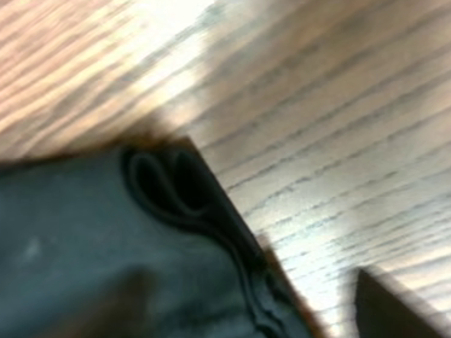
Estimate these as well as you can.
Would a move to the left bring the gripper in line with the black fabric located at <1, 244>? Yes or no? Yes
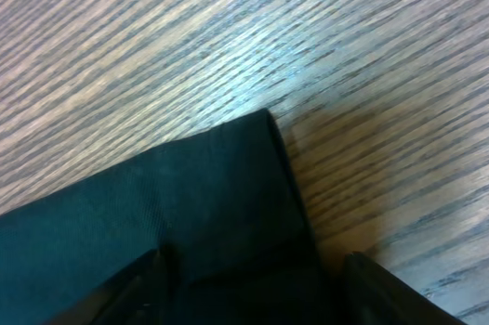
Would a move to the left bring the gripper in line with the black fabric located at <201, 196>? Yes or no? Yes
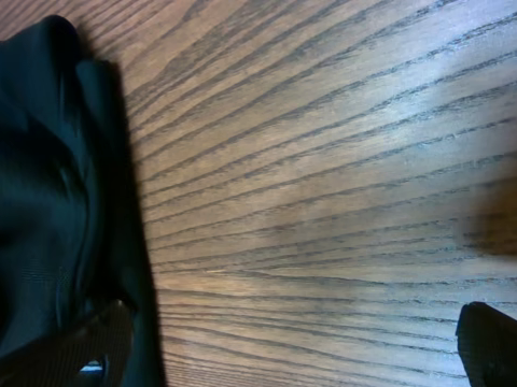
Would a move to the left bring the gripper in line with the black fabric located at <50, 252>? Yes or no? Yes
